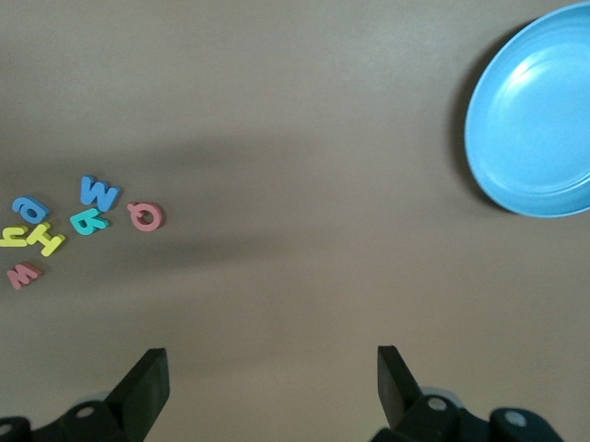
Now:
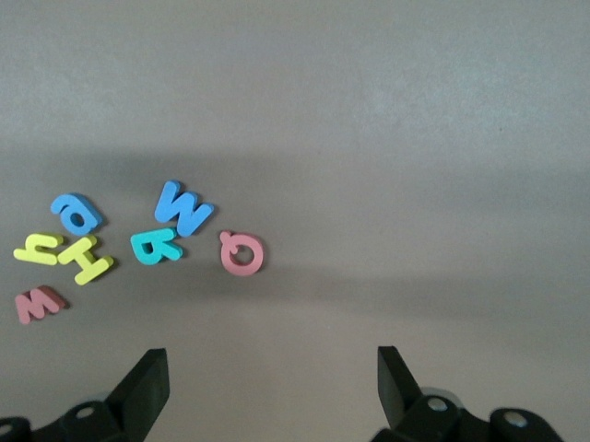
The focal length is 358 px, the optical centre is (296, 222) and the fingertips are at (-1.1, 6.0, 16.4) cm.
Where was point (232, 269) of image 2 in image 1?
[142, 227]
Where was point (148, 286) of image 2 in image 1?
[92, 250]
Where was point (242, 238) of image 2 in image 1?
[142, 206]
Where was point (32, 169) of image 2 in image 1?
out of view
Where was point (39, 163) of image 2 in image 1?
out of view
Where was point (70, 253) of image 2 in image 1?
[34, 236]
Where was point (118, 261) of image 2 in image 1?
[66, 235]
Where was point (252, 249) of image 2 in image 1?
[151, 212]
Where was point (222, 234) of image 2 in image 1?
[128, 205]
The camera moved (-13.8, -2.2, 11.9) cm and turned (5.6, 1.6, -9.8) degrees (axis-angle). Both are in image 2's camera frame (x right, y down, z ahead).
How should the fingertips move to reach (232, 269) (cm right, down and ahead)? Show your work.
Match in image 1: (142, 227)
Lens distortion: small
Without the rotation = (142, 227) rotated by (-5.6, -1.6, 9.8) degrees = (128, 235)
Shift in x = 128 - 232 = -104 px
Pixels from centre = 128 - 296 = -168 px
Depth = (focal length * move right - pixels from centre * move ahead) / shift = (358 * (-13.8) - (-168) * 11.9) / (-104) = (-4940.4 - (-1999.2)) / (-104) = -2941.2 / (-104) = 28.3 cm
Right of the camera = (x - centre x) * depth / focal length = (232 - 296) * 28.3 / 358 = -5.1 cm
Down from the camera = (y - centre y) * depth / focal length = (269 - 222) * 28.3 / 358 = 3.7 cm
Offset = (right, down, depth) - fingertips = (-5.1, 3.7, 28.3) - (-1.1, 6.0, 16.4) = (-4.0, -2.3, 11.9) cm
Would the fingertips close on that exact spot? no
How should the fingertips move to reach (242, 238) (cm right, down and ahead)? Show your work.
Match in image 1: (142, 206)
Lens distortion: small
Without the rotation = (142, 206) rotated by (-5.6, -1.6, 9.8) degrees = (133, 214)
Shift in x = 133 - 242 = -109 px
Pixels from centre = 133 - 296 = -163 px
Depth = (focal length * move right - pixels from centre * move ahead) / shift = (358 * (-13.8) - (-163) * 11.9) / (-109) = (-4940.4 - (-1939.7)) / (-109) = -3000.7 / (-109) = 27.5 cm
Right of the camera = (x - centre x) * depth / focal length = (242 - 296) * 27.5 / 358 = -4.1 cm
Down from the camera = (y - centre y) * depth / focal length = (238 - 222) * 27.5 / 358 = 1.2 cm
Offset = (right, down, depth) - fingertips = (-4.1, 1.2, 27.5) - (-1.1, 6.0, 16.4) = (-3.0, -4.8, 11.1) cm
Would the fingertips close on that exact spot? no
